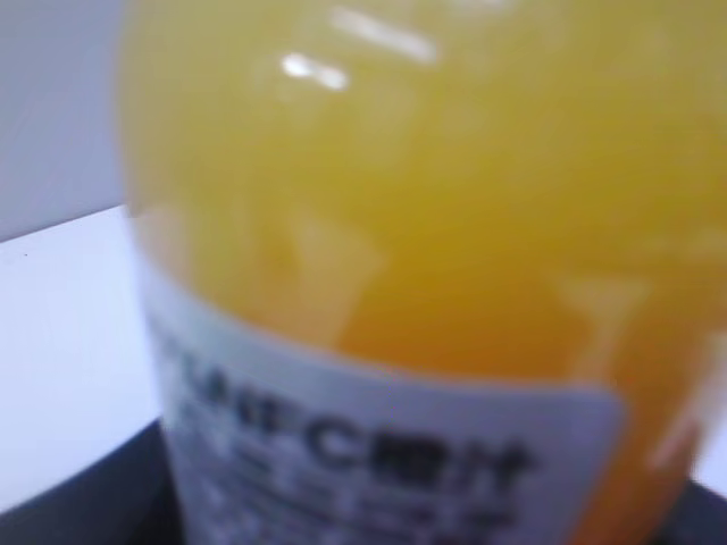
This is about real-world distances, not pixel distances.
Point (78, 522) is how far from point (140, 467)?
0.5 inches
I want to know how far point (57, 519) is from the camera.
2.5 inches
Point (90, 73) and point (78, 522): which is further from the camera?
point (90, 73)
